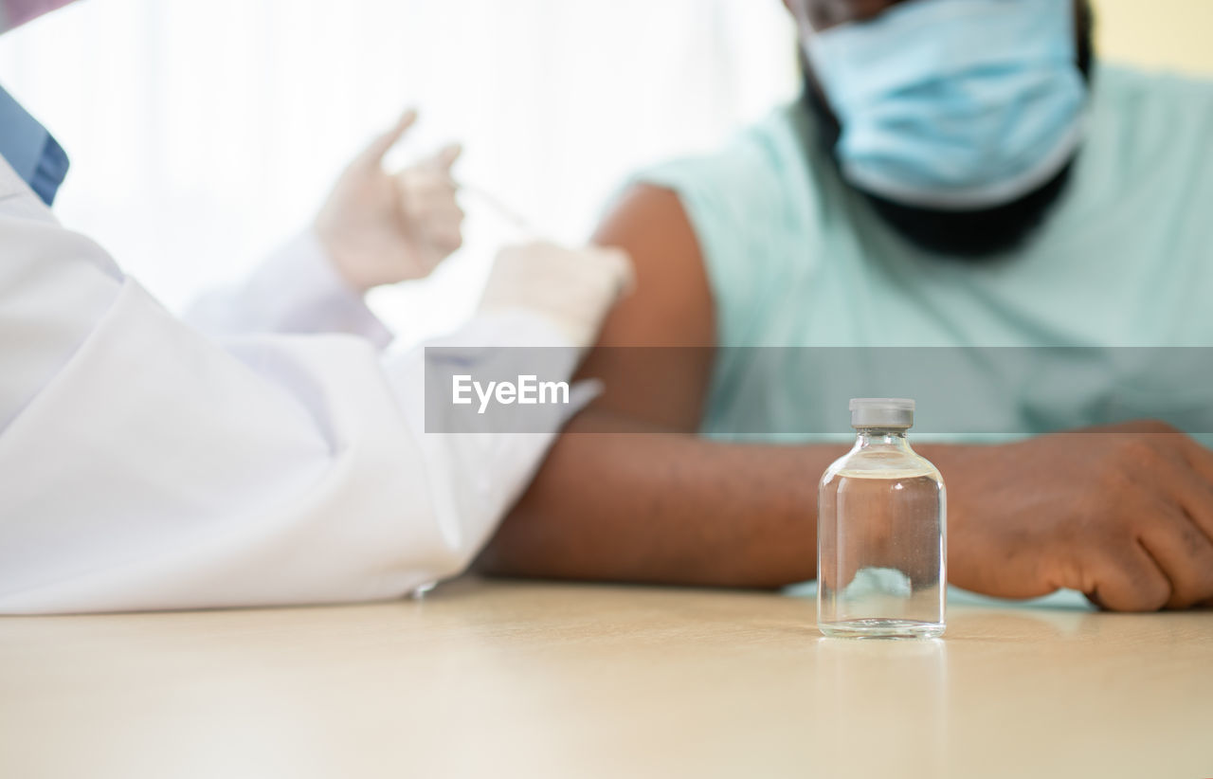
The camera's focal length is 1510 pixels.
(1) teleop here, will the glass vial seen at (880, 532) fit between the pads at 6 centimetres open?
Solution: Yep
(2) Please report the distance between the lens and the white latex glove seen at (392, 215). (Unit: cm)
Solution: 86.6 centimetres
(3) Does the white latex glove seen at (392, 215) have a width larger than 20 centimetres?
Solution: Nope
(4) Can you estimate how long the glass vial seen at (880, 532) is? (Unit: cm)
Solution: 8.4 centimetres
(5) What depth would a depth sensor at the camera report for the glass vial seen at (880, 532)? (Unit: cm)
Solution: 53.5 centimetres
